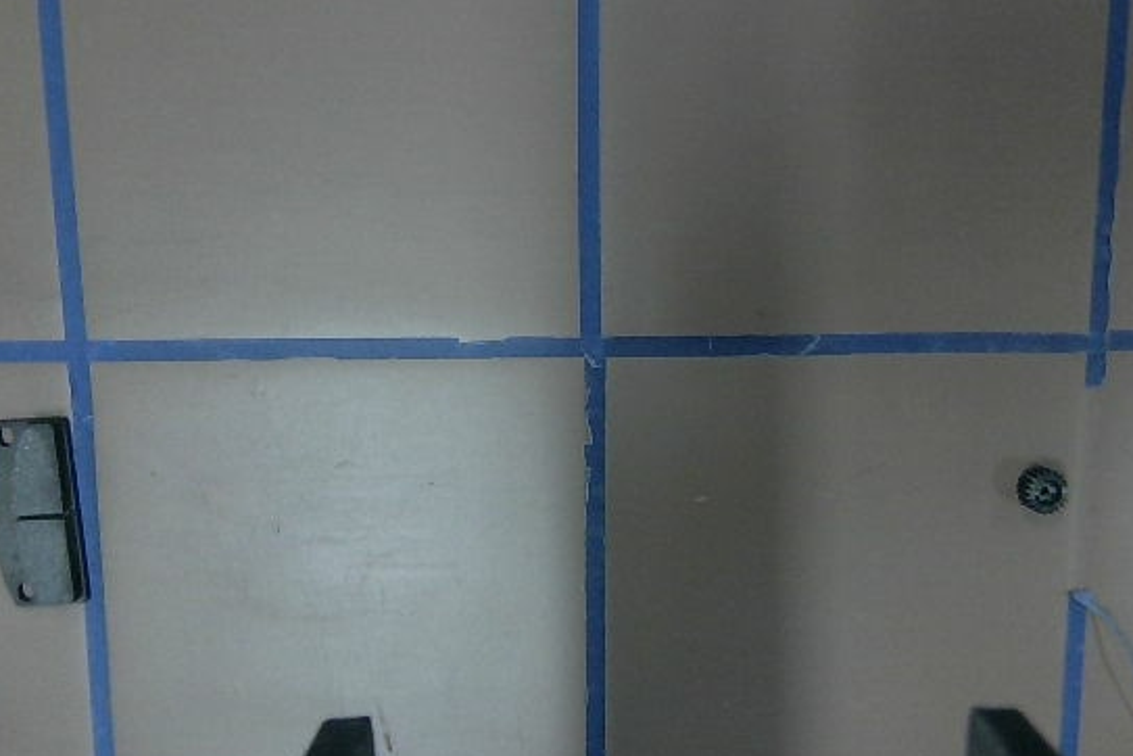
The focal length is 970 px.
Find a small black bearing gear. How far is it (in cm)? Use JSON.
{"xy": [1040, 487], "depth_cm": 46.7}
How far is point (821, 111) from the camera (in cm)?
44.6
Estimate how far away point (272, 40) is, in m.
0.434
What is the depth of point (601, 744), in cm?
48.5
